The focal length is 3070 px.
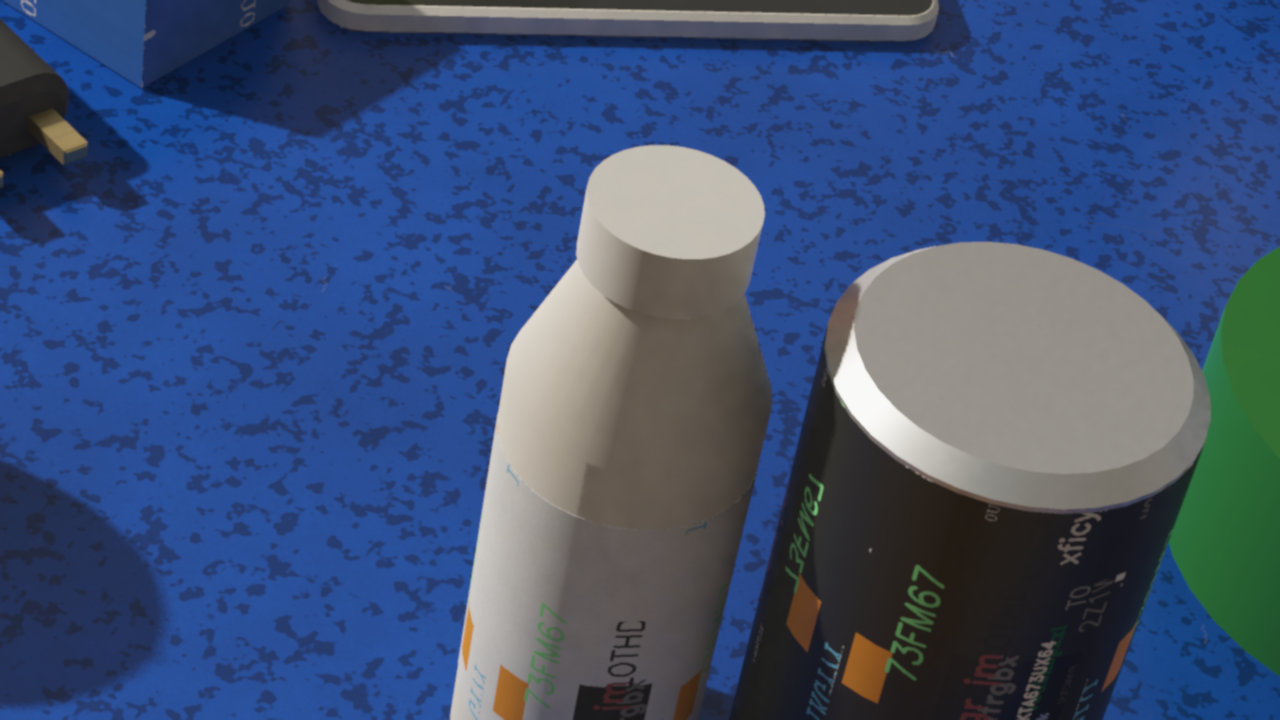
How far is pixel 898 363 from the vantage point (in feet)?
1.66

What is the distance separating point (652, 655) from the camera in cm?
55.3

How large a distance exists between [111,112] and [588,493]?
24.2 cm

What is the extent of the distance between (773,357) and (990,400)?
190 mm

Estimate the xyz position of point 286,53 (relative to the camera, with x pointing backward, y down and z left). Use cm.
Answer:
(-74.9, -7.5, 8.6)

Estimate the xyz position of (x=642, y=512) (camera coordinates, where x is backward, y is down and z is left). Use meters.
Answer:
(-0.526, 0.026, 0.000)

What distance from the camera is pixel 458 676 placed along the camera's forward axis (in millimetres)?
584

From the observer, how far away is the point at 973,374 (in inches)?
19.97

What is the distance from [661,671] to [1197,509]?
0.488 ft

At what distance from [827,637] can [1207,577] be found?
0.488 feet

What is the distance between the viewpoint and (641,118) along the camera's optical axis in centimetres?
75.1

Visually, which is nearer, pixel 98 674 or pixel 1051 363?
pixel 1051 363

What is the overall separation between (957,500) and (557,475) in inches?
2.88

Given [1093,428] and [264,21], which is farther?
[264,21]

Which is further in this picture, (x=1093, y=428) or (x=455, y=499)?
(x=455, y=499)

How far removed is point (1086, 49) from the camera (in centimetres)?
80.2

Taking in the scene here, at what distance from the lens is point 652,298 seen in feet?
1.66

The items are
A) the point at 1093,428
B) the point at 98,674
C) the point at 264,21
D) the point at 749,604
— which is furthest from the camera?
the point at 264,21

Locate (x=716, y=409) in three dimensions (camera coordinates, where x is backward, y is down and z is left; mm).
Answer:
(-521, 8, -13)

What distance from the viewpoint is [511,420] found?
0.53 m

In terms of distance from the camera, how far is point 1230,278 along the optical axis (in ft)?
2.42

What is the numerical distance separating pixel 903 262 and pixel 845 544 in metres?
0.05

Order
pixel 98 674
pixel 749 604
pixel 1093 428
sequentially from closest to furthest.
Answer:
pixel 1093 428 < pixel 98 674 < pixel 749 604
